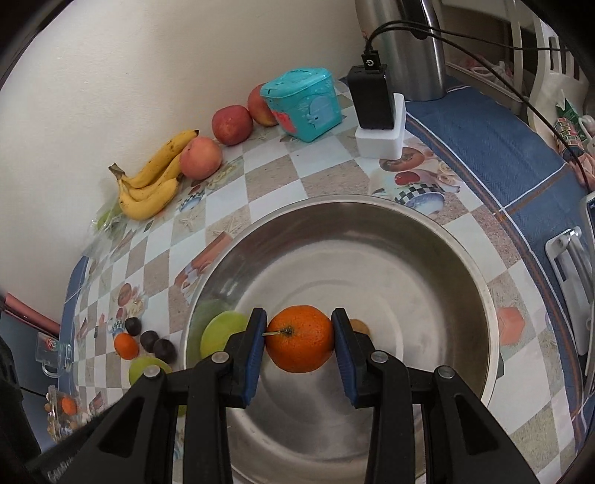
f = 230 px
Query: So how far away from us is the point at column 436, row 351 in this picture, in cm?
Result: 12.5
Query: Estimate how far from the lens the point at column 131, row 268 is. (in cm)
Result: 31.9
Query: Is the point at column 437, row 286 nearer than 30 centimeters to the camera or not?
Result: Yes
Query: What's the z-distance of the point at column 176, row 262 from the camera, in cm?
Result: 27.1
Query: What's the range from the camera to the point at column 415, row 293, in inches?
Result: 5.9
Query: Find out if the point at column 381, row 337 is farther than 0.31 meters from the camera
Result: No
